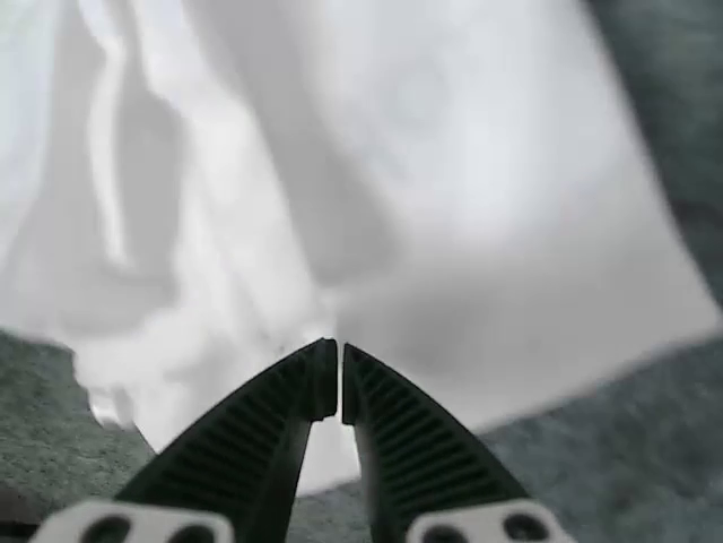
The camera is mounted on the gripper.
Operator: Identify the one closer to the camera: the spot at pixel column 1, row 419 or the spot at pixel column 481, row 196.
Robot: The spot at pixel column 481, row 196.
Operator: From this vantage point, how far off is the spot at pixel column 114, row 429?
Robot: ~19.3 centimetres.
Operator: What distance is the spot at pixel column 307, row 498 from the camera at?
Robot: ~20.5 centimetres.
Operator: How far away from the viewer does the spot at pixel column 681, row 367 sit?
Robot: ~15.0 centimetres.
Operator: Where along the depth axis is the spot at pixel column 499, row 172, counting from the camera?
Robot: ~12.4 centimetres.
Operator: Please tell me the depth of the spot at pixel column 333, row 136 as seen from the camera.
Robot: ~12.3 centimetres.
